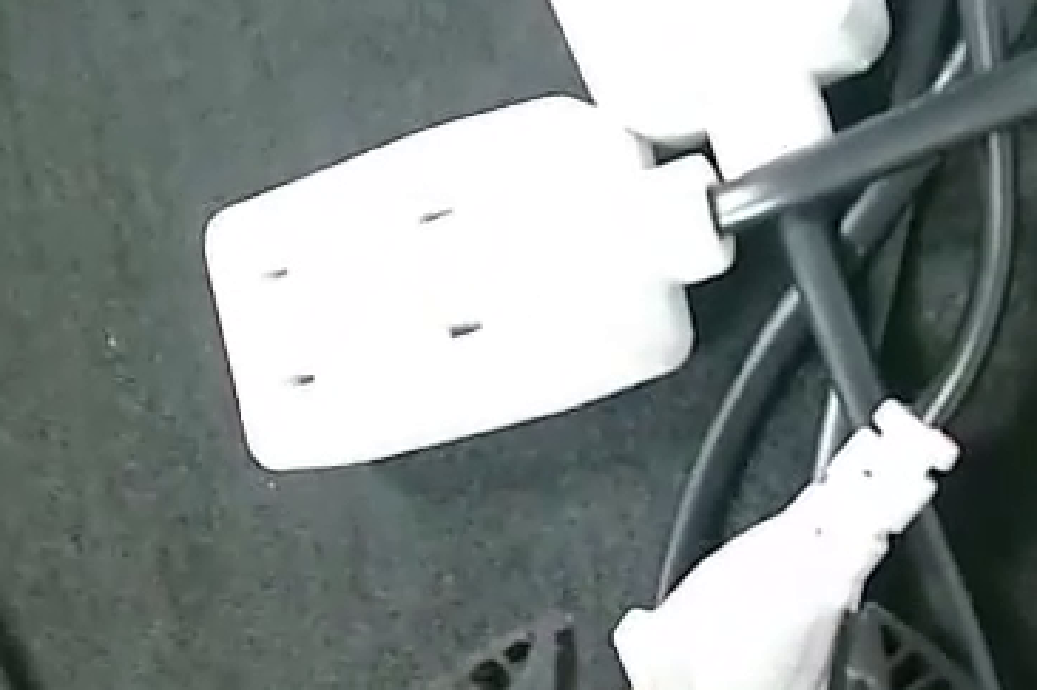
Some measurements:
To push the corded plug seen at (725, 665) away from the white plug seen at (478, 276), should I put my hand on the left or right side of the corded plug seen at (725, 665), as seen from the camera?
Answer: left
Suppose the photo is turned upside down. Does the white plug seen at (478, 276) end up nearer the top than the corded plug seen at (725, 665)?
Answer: no
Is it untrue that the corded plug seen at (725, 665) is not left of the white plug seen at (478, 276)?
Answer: no
